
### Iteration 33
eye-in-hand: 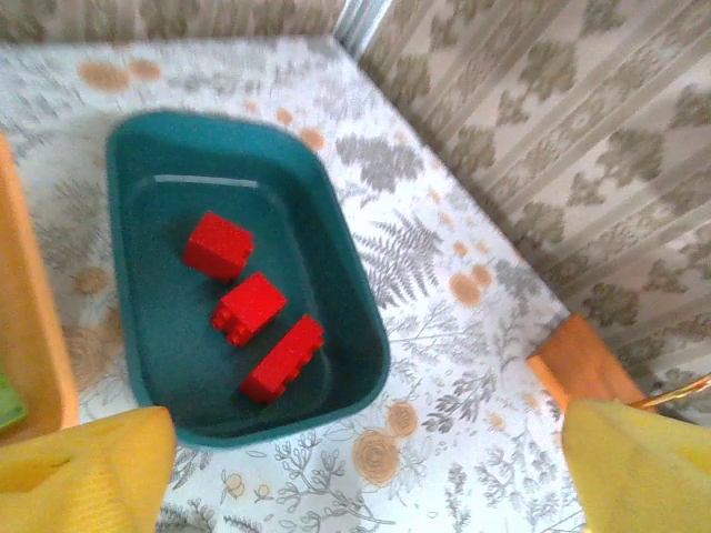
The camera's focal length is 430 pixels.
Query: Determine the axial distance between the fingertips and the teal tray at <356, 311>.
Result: Around 21.0 cm

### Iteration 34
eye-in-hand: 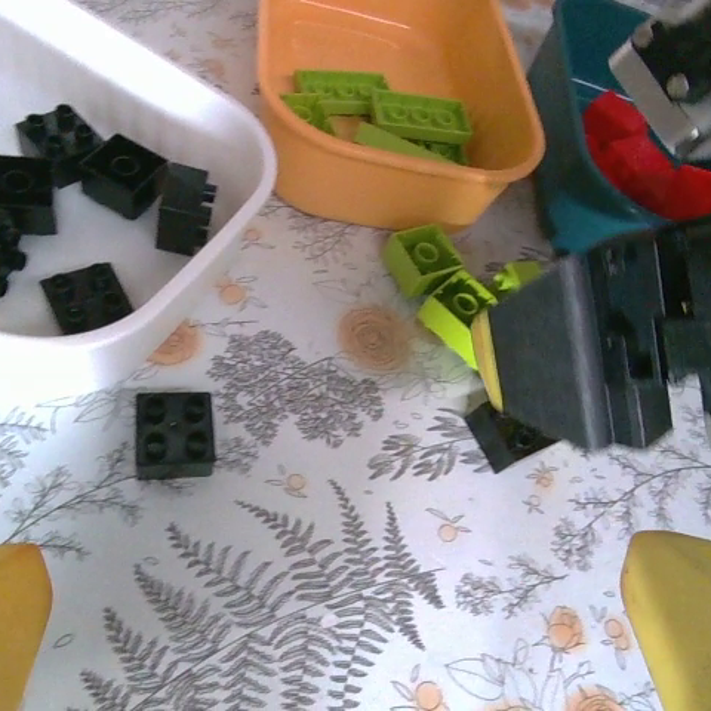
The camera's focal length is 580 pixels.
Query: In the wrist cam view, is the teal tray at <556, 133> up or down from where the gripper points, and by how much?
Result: 4.0 cm up
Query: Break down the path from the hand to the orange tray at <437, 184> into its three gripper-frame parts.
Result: 5.7 cm right; 2.2 cm up; 23.9 cm forward
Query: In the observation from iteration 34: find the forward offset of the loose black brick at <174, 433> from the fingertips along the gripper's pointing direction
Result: Around 12.7 cm
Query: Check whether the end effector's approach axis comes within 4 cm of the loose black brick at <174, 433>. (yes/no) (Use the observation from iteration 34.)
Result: No
